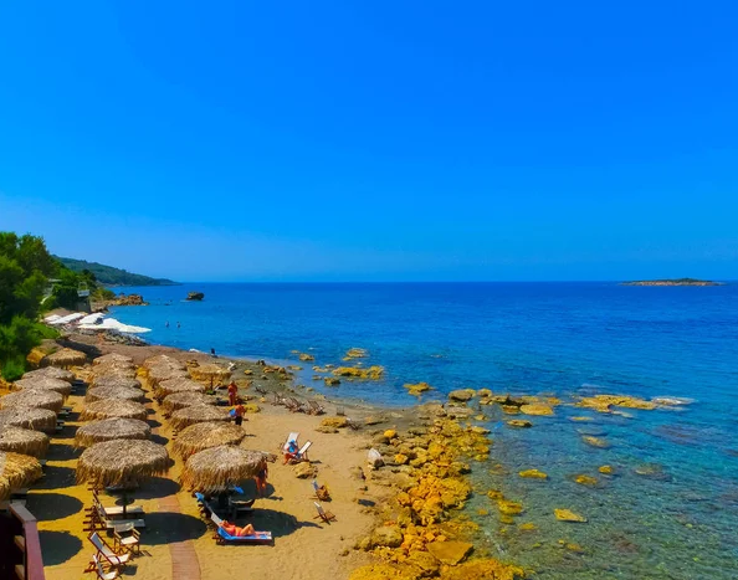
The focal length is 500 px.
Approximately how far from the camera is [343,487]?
17.0 m

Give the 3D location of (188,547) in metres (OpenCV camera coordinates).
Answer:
(-4.47, 6.37, 12.45)

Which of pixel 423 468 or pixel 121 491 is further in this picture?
pixel 423 468

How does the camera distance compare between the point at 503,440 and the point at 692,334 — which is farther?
the point at 692,334

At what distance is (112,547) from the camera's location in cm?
1205

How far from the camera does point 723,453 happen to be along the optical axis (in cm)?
2143

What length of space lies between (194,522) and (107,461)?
2838 mm

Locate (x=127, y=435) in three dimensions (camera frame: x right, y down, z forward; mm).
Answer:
(-7357, 4436, 15325)

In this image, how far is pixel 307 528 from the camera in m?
14.0

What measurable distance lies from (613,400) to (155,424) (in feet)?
83.2

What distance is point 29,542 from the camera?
2.71m

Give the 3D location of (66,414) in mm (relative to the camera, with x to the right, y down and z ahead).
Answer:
(-12975, 5344, 21591)

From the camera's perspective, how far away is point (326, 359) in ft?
155

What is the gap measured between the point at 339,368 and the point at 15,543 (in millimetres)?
38065

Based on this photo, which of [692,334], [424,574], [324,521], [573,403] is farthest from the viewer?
[692,334]

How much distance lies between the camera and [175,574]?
11269mm

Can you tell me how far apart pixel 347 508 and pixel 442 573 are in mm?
4125

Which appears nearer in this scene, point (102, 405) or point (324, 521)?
point (324, 521)

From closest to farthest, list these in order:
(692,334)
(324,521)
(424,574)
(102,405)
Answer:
(424,574), (324,521), (102,405), (692,334)

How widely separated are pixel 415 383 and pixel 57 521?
2616cm

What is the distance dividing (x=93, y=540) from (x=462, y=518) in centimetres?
988

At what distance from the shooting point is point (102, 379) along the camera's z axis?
2406 cm

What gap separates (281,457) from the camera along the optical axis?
19.4 m
